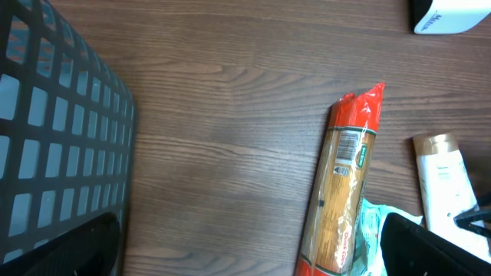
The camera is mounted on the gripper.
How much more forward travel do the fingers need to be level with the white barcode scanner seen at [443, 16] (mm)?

324 millimeters in the pointing direction.

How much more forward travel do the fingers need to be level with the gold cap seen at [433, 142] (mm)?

224 millimeters in the pointing direction.

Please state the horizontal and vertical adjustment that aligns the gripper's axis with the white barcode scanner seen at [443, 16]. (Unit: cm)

Go 28.2 centimeters right and 7.4 centimeters up.

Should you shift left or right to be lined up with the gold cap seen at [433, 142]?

Right!

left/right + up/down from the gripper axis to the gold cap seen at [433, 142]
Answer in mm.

You'd move 251 millimeters right and 78 millimeters down.

